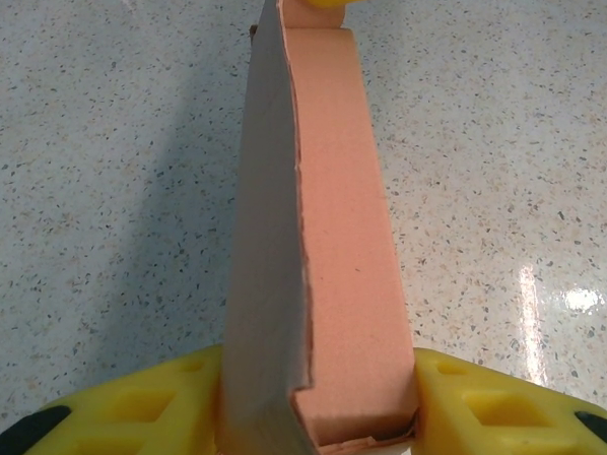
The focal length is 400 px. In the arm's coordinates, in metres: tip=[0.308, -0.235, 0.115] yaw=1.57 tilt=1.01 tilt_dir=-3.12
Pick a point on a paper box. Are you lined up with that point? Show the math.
Paper box: pixel (327, 372)
Spot straight below the gripper: (319, 369)
Error right in the image ≈ 0.003 m
Error up in the image ≈ -0.005 m
Image right, in the arm's axes = (cos(yaw), sin(yaw)) = (cos(1.57), sin(1.57)) = (0.001, 1.000)
Image up, in the arm's axes = (-sin(yaw), cos(yaw)) = (-1.000, 0.001)
Move = error right * image right + error up * image up = 0.003 * (0.001, 1.000) + (-0.005) * (-1.000, 0.001) = (0.005, 0.003) m
Target = tip + move = (0.308, -0.235) + (0.005, 0.003) = (0.313, -0.232) m
Length of the move = sqrt(0.005^2 + 0.003^2) = 0.006 m
Lined up (within 0.02 m)? 0.006 < 0.02, so yes
